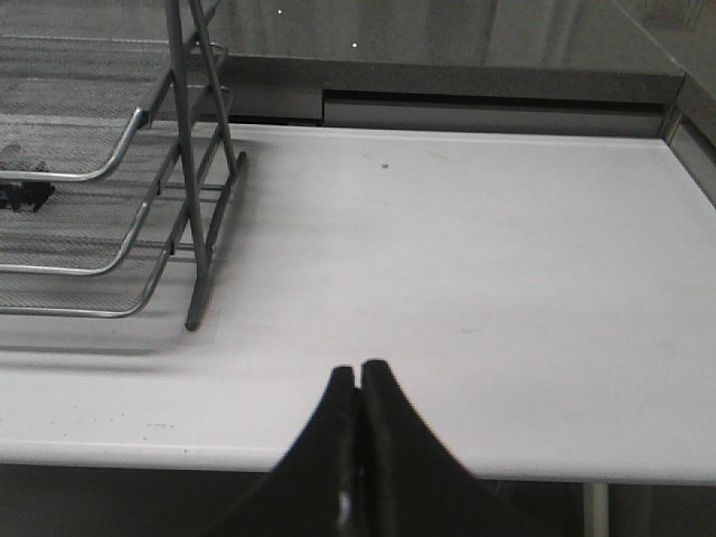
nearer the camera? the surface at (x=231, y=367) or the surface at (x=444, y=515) The surface at (x=444, y=515)
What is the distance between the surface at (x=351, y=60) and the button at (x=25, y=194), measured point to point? 40.7 cm
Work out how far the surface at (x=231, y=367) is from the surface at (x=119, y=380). 8.6 cm
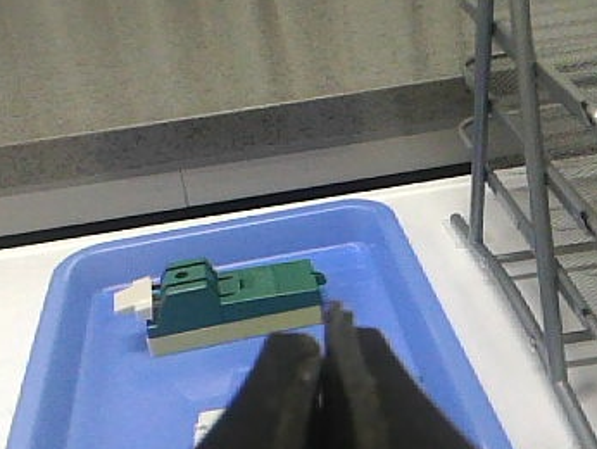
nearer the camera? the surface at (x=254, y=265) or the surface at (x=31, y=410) The surface at (x=31, y=410)
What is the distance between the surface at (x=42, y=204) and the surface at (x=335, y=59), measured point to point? 29.9 cm
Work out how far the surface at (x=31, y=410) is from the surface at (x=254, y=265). 21.8 cm
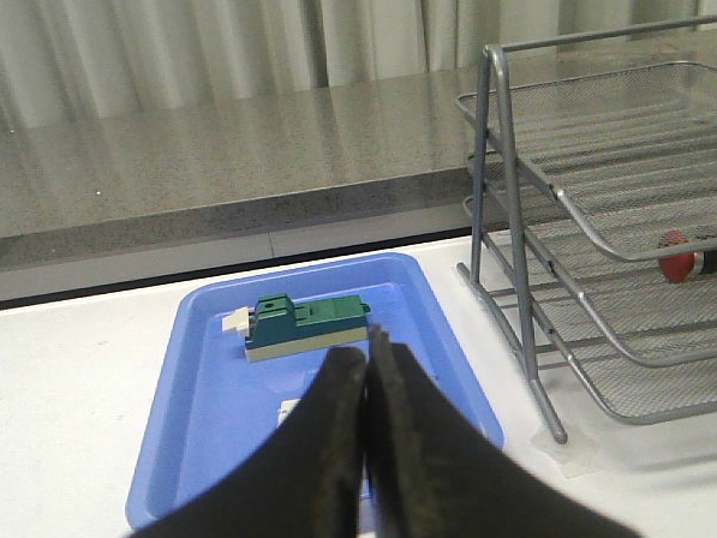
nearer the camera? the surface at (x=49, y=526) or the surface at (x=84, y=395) The surface at (x=49, y=526)
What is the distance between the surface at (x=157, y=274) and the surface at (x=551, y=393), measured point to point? 49.7 cm
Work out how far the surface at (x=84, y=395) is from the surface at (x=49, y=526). 14.9 cm
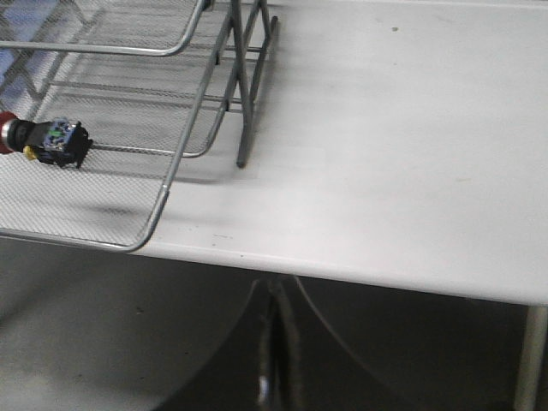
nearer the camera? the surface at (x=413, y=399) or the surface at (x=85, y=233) The surface at (x=85, y=233)
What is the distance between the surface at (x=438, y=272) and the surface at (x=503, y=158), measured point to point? 16.5 cm
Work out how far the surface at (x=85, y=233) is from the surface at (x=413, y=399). 88.4 cm
